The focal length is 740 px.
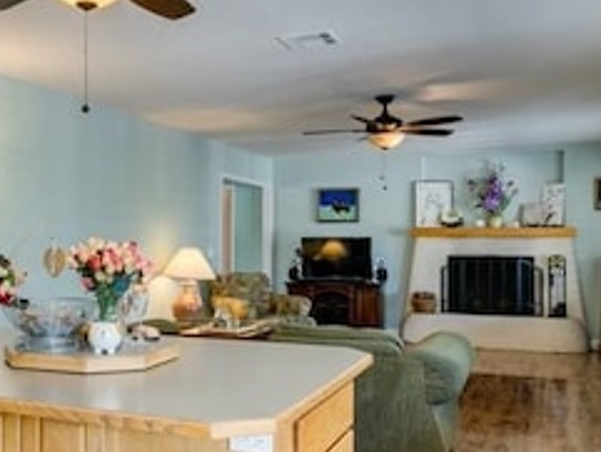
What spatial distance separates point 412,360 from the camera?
13.3 feet

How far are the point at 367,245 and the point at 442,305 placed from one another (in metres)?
1.24

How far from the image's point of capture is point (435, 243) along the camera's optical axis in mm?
9931

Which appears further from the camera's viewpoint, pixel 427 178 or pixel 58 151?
pixel 427 178

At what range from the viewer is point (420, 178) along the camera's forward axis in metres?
10.2

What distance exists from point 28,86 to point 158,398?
12.9ft

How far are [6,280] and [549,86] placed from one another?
4.69m

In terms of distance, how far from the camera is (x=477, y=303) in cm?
970

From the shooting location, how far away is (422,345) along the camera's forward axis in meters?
4.29

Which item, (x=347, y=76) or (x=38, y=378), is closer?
(x=38, y=378)

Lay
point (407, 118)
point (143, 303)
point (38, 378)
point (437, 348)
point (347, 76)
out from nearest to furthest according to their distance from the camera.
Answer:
1. point (38, 378)
2. point (143, 303)
3. point (437, 348)
4. point (347, 76)
5. point (407, 118)

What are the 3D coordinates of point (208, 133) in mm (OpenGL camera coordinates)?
(-1030, 995, -7912)

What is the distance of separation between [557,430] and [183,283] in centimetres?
321

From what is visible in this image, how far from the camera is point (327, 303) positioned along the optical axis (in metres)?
9.99

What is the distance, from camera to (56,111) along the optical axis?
5.50 meters

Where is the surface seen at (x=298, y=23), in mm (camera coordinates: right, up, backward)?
(-39, 1086, -4036)

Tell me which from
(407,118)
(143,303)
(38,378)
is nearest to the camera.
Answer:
(38,378)

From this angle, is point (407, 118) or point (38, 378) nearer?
point (38, 378)

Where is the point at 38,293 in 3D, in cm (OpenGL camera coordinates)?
(-209, -54, -560)

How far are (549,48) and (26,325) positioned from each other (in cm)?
370

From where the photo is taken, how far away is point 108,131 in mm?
6279

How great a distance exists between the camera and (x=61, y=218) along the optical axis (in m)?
5.55

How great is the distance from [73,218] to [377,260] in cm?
540
